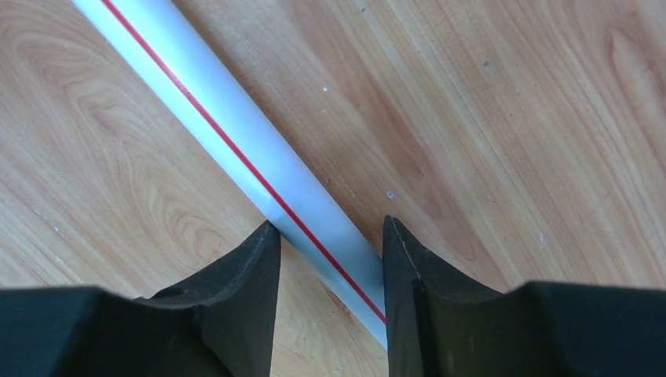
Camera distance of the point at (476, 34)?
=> 13.0 cm
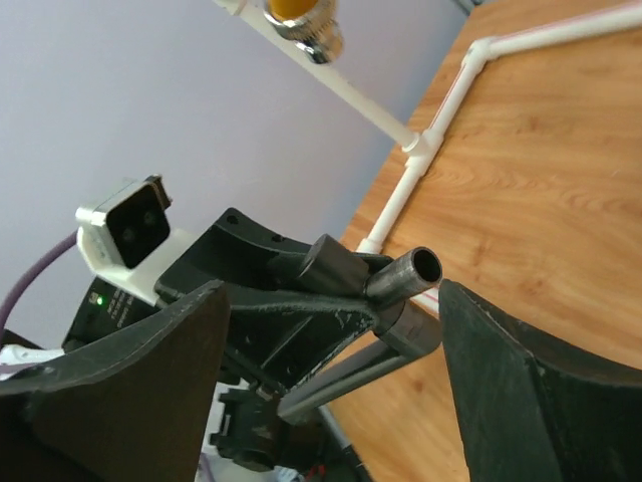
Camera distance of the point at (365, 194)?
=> 84.8 cm
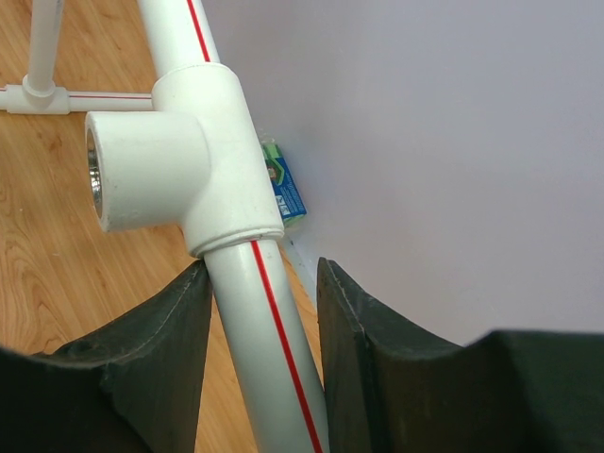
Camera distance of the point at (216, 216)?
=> 12.1 cm
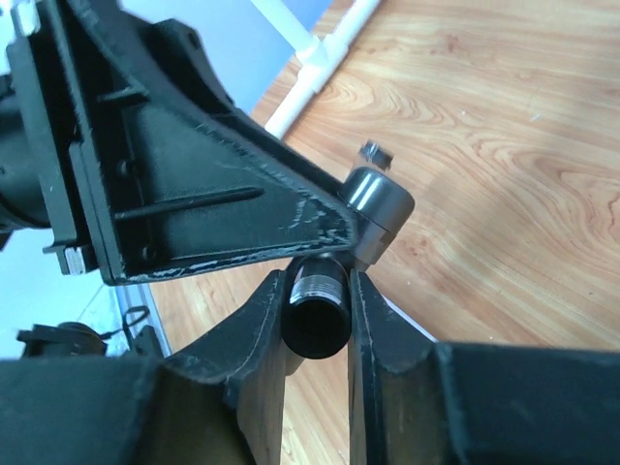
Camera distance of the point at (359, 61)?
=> 51.3 cm
